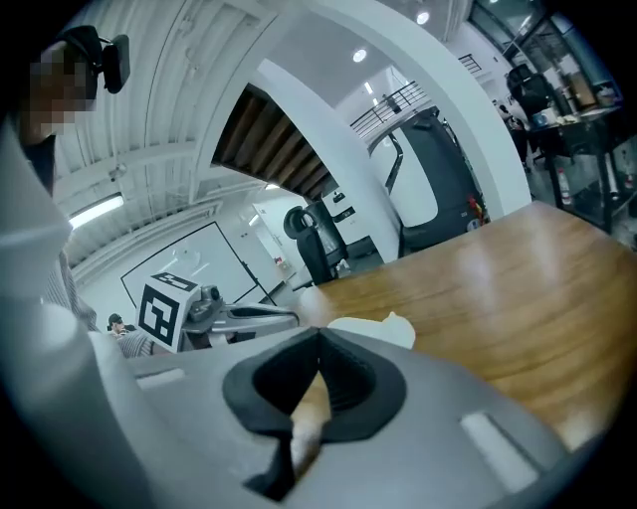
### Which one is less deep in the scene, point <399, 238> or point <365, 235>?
Point <399, 238>.

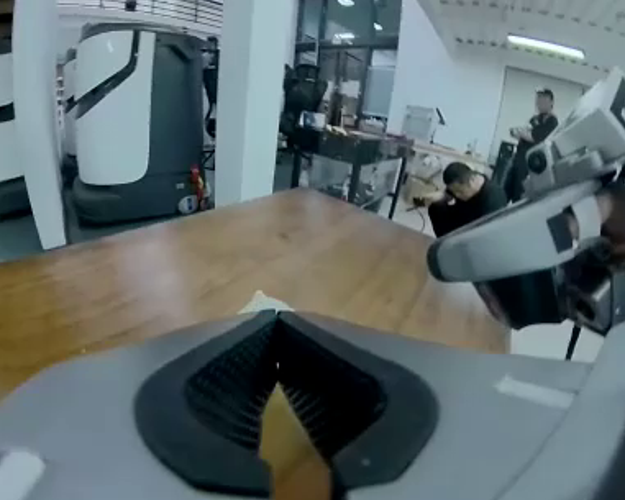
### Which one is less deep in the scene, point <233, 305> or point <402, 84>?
Point <233, 305>.

